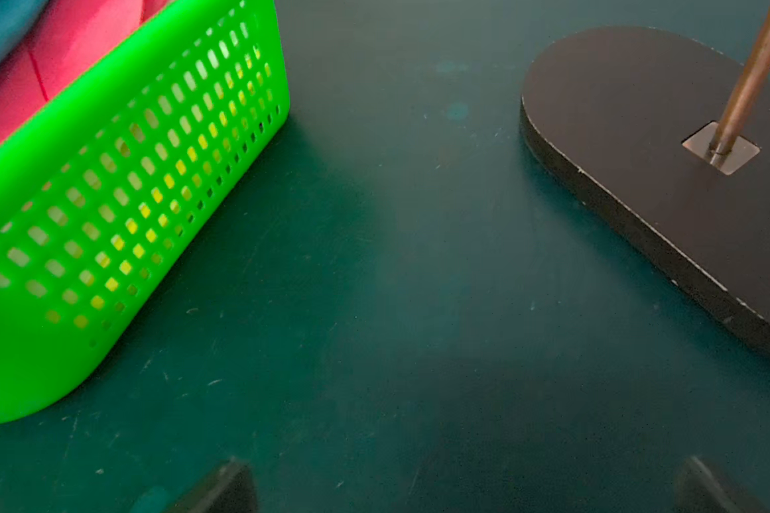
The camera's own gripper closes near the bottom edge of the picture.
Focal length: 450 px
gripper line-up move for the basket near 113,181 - Left 4.9in, then up 1.3in
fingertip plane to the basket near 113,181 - 3.6in
